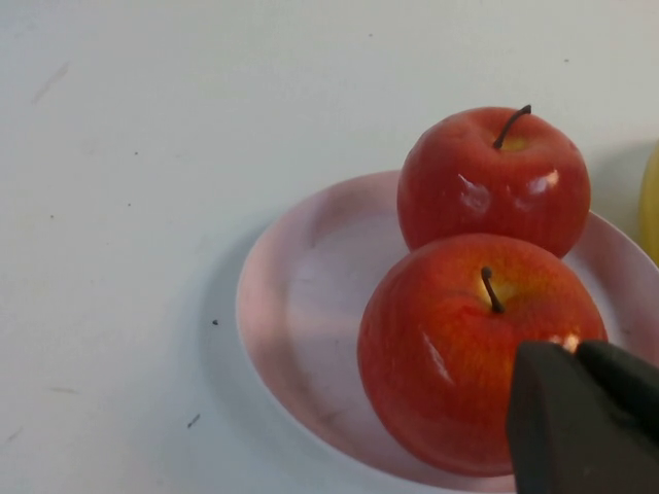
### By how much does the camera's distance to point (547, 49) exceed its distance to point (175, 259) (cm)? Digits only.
17.9

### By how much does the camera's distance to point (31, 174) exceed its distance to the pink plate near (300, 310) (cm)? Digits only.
7.6

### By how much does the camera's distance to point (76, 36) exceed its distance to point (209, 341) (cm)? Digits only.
21.8

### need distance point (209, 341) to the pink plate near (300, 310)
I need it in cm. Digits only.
4.2

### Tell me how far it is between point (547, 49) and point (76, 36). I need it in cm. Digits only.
36.4

